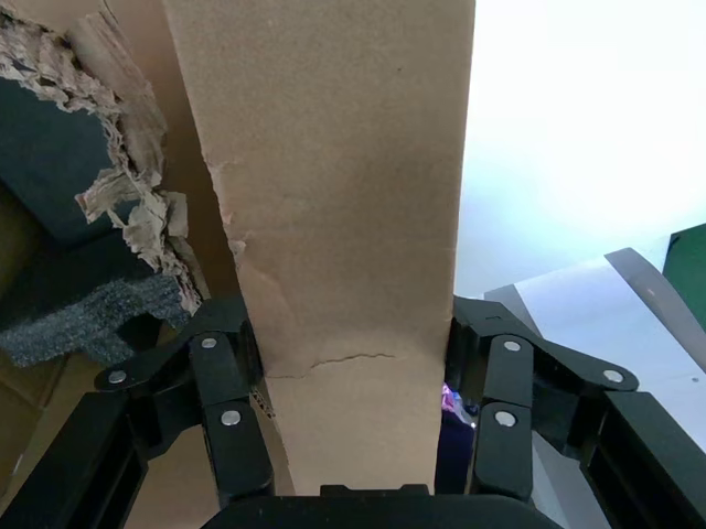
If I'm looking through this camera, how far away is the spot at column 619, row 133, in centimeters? 36.5
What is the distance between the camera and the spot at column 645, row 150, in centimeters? 37.8
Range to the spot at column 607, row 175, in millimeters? 391
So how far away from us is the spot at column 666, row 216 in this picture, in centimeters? 43.3
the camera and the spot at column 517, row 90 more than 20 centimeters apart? Yes.
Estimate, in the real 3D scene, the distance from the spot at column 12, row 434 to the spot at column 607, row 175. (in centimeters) 52.1
